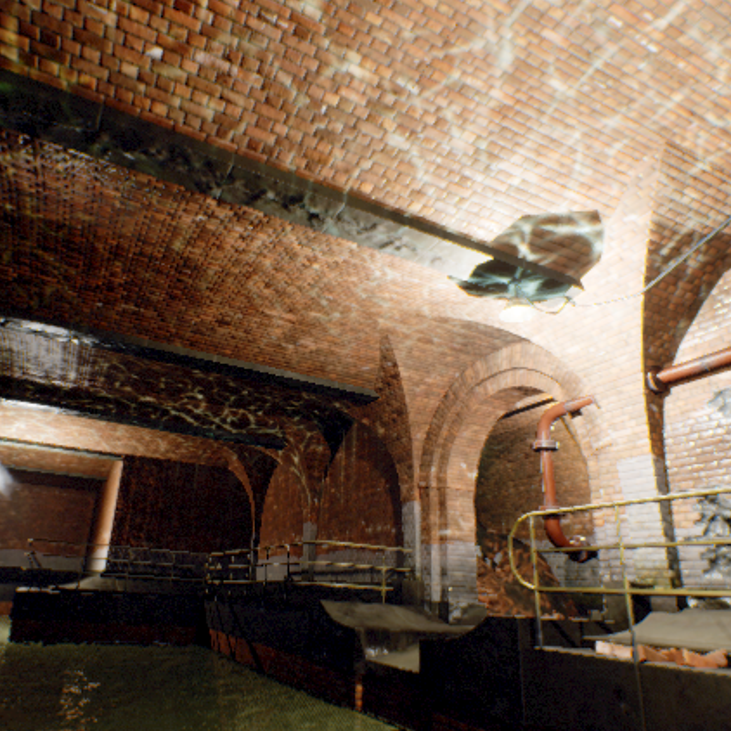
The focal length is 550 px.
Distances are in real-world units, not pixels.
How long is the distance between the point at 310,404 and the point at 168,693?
9001mm

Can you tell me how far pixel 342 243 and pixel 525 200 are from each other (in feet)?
7.04

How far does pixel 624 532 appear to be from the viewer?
749 centimetres

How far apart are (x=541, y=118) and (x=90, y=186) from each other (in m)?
4.85

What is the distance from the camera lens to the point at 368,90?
17.0ft

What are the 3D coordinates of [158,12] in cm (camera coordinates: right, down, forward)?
(-167, -280, 441)

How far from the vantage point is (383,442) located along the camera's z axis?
40.3ft

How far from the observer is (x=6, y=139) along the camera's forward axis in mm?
5394

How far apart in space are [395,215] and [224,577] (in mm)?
15545

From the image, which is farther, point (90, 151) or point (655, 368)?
point (655, 368)

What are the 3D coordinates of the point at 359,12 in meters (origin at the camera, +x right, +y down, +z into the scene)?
(-0.08, -2.80, 4.61)

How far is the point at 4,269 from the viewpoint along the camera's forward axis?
776 cm

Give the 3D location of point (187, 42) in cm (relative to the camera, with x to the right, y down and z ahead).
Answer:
(-150, -268, 462)

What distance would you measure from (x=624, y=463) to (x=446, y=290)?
10.8 ft

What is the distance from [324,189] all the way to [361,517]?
9.26 m

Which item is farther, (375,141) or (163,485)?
(163,485)

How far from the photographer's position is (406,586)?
34.2 ft

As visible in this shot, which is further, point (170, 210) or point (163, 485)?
point (163, 485)

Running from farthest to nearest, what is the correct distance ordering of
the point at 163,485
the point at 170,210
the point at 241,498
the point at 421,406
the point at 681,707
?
the point at 241,498
the point at 163,485
the point at 421,406
the point at 170,210
the point at 681,707

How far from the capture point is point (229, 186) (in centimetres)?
572

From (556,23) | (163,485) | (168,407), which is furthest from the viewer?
(163,485)

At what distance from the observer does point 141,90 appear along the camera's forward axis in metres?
4.88

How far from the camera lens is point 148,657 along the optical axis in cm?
1424
